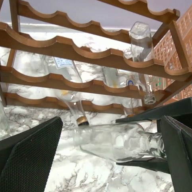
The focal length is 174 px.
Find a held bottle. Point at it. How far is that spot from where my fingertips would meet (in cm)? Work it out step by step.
Where the fingertips would meet: pixel (110, 120), depth ≈ 14.9 cm
Held bottle: pixel (116, 139), depth ≈ 24.4 cm
Forward = object depth − fingertip depth = 24.4 − 14.9 = 9.5 cm
Right of the fingertips ≈ 0.3 cm
Down from the fingertips ≈ 4.0 cm
Straight-line distance = √(forward² + right² + down²) = √(9.5² + 0.3² + 4.0²) = 10.3 cm
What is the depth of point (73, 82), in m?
0.402
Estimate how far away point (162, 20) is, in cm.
50.1
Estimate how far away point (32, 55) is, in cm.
53.7
